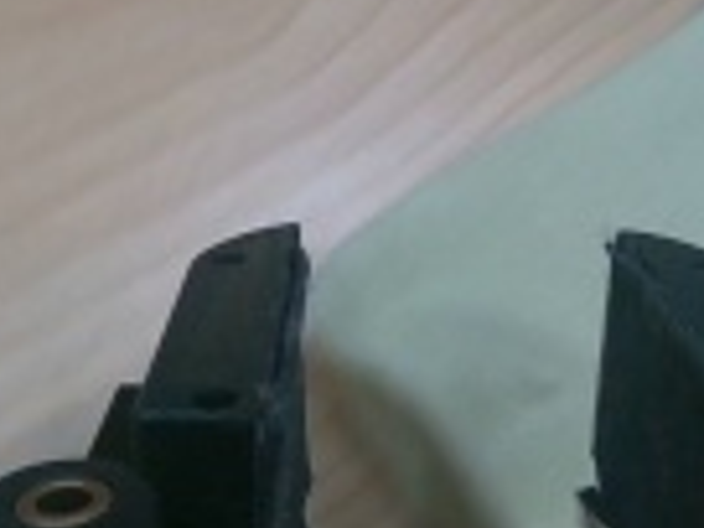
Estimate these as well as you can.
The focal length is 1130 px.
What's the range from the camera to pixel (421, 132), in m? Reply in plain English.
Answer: The distance between the lens and pixel (421, 132) is 0.183 m.
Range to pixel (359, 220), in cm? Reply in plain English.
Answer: From the lens, pixel (359, 220) is about 17.1 cm away.
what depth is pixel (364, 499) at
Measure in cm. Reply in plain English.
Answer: Relative to the camera, pixel (364, 499) sits at a depth of 14.5 cm.
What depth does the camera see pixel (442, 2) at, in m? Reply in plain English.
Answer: The depth of pixel (442, 2) is 0.201 m.
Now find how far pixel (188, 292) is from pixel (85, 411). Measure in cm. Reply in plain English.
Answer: The distance of pixel (85, 411) from pixel (188, 292) is about 5.9 cm.
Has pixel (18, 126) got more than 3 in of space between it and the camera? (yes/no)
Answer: Yes
